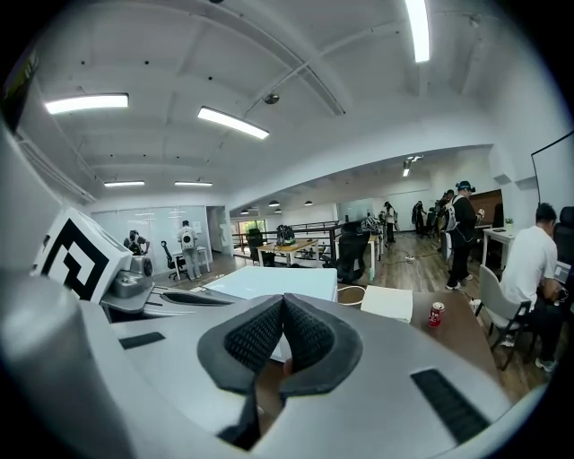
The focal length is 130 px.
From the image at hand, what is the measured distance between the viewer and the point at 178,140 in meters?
2.55

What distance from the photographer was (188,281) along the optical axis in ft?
10.47

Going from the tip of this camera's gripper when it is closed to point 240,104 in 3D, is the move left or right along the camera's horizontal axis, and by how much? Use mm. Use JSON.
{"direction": "left", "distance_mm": 869}

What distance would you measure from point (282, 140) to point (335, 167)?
70.79 inches

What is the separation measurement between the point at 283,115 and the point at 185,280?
499.9 cm

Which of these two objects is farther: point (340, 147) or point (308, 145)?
point (308, 145)

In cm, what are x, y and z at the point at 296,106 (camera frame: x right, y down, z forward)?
(21.4, -249.3, 222.6)

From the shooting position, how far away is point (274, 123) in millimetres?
2707

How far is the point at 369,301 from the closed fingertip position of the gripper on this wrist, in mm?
710

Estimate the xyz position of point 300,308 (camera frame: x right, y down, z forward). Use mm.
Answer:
(10, 58, 88)

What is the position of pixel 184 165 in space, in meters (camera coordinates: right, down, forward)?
(-3.476, -2.126, 3.751)

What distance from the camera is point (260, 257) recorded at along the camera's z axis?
287.7cm

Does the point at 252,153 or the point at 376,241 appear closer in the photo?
the point at 376,241

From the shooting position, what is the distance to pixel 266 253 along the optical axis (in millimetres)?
3427

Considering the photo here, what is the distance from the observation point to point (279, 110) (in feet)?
7.63

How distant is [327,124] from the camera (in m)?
2.54

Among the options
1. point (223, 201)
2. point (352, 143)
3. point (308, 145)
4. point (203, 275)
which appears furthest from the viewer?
point (223, 201)

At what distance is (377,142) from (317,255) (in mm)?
2596

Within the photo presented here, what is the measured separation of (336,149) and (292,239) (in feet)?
6.99

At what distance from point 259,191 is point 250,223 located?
5.311ft

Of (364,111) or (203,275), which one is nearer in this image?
(364,111)

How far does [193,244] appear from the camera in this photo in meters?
3.49

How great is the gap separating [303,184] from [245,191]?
2425 mm

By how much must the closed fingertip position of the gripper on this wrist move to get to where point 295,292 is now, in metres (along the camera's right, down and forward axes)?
(0.034, 0.135, 0.260)

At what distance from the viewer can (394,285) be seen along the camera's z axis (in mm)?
1768

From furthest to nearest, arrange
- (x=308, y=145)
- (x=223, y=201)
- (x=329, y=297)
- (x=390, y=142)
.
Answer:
1. (x=223, y=201)
2. (x=308, y=145)
3. (x=390, y=142)
4. (x=329, y=297)

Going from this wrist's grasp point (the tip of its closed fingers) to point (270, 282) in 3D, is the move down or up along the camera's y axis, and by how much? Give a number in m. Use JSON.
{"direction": "down", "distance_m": 0.145}
